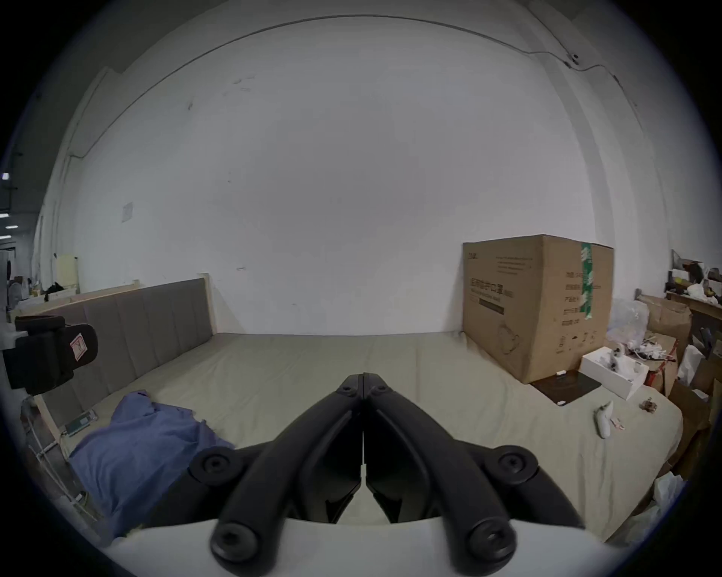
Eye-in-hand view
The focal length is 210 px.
**Question:** What's the z-distance of pixel [361, 147] from the camera in centimeters? Reply in plain English.
**Answer:** Roughly 100.4 cm.

**Question:** What distance is pixel [239, 136] from the camera at in centimeters? Reply in plain English.
**Answer:** It's roughly 98.2 cm from the lens.

**Question:** What is the direct line distance between pixel [502, 427] and pixel [361, 147] in centimeters? Reply in plain English.
**Answer:** Best guess: 132.5 cm.

**Question:** Seen from the camera, which is farther off, pixel [430, 411] or pixel [488, 430]? Reply in plain English.
**Answer:** Pixel [430, 411].

**Question:** Tell which is farther away: pixel [502, 427] or pixel [421, 166]. Reply in plain English.
**Answer:** Pixel [421, 166] is the more distant one.

**Question:** From the viewpoint of this shot, is pixel [234, 306] under 50 cm away?
**Answer:** no

